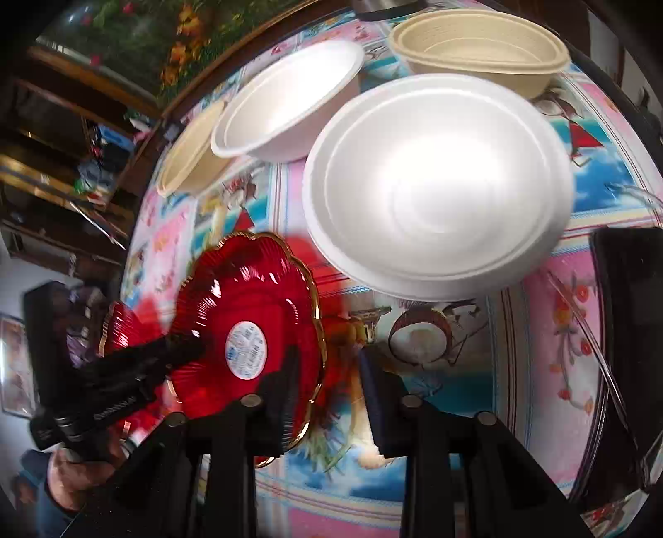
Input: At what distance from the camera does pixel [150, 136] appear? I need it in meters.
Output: approximately 1.030 m
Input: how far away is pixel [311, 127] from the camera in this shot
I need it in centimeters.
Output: approximately 14.4 cm
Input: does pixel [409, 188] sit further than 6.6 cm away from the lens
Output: yes
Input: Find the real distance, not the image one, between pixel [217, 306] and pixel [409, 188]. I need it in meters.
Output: approximately 0.170 m
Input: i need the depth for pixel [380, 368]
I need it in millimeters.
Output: approximately 98 mm
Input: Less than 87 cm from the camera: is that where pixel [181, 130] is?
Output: yes
